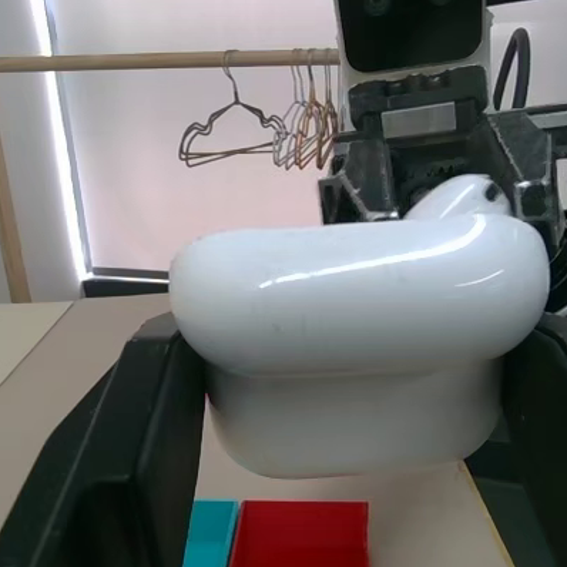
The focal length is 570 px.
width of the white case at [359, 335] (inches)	1.8
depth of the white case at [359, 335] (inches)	2.9
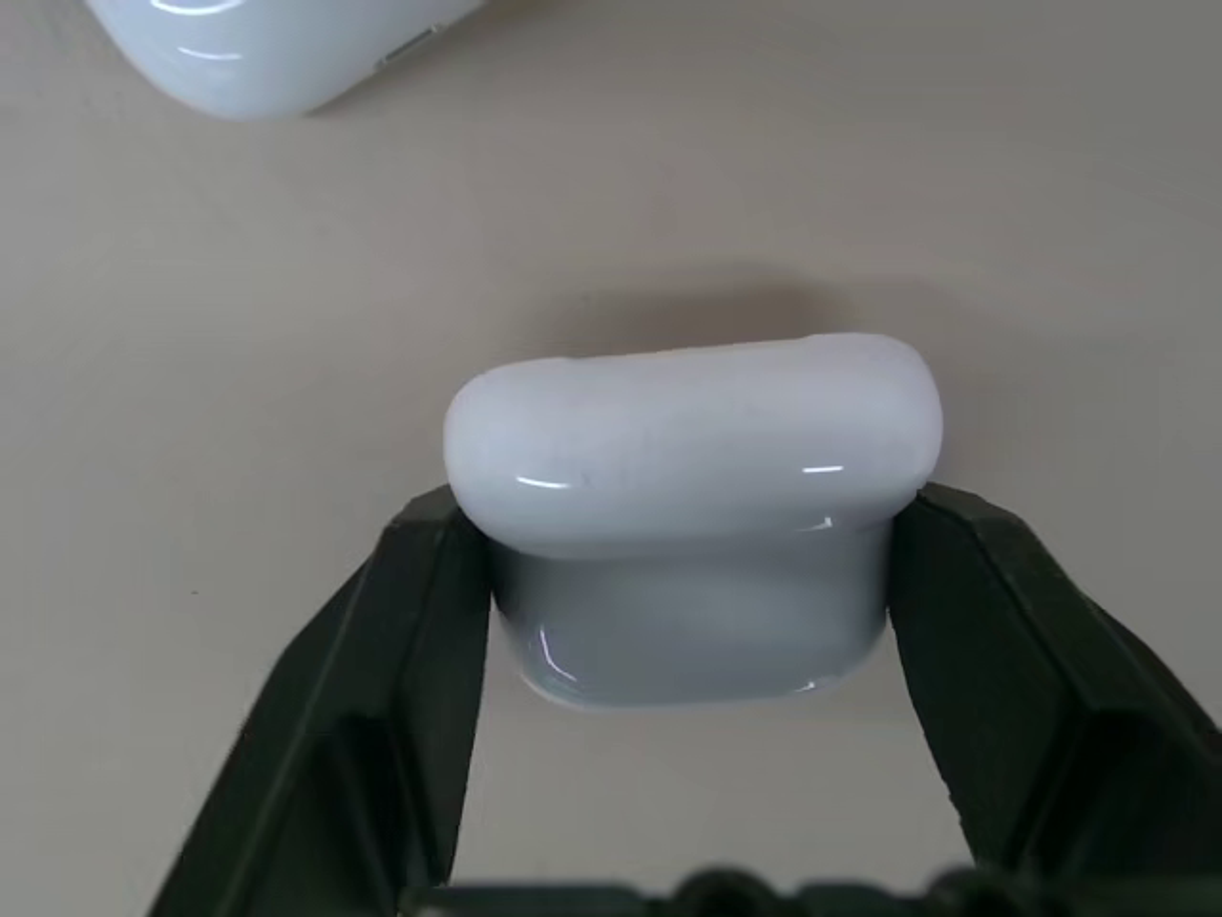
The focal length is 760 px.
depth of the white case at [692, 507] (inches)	3.0
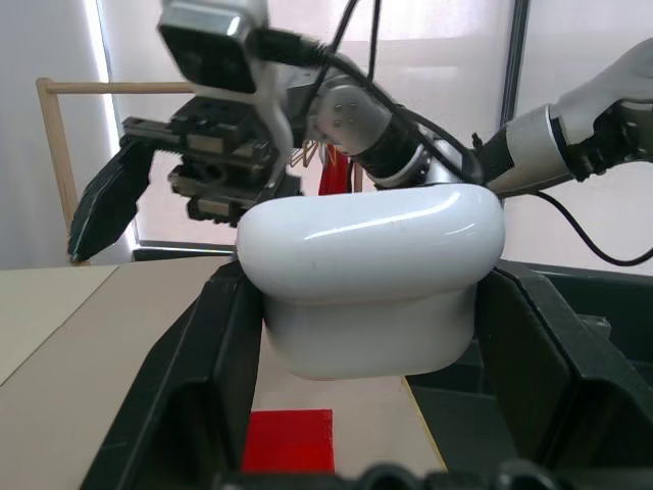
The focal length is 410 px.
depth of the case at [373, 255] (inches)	3.0
